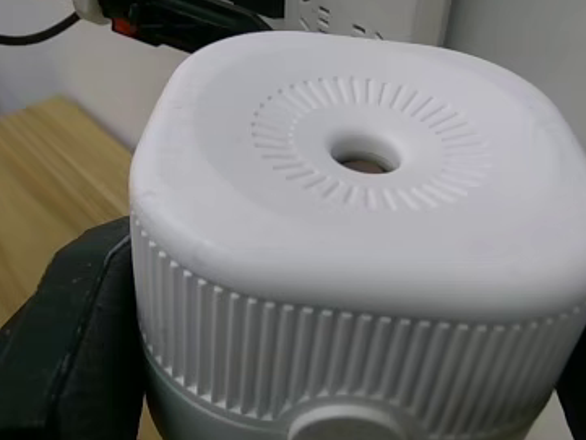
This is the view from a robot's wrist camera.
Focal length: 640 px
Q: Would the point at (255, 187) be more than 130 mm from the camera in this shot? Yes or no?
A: No
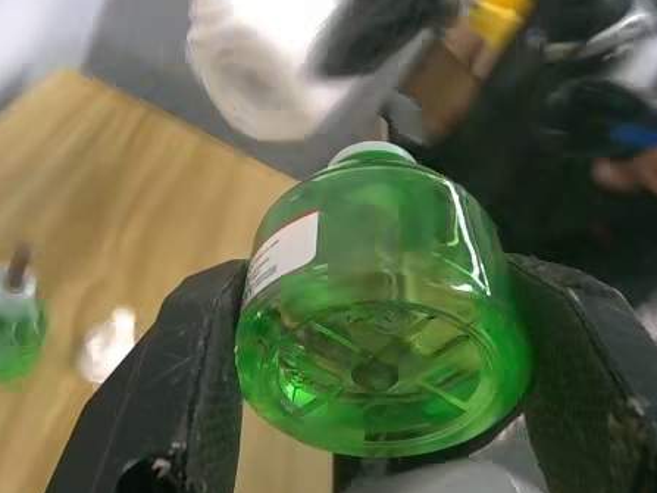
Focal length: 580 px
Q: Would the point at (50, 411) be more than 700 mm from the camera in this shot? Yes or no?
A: No
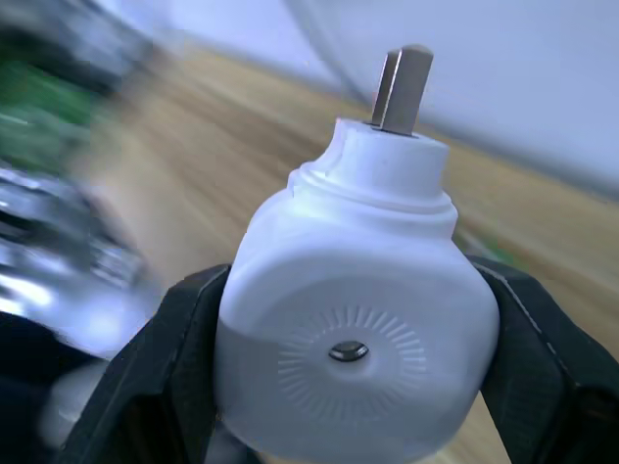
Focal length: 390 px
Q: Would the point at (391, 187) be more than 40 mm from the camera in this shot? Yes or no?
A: Yes
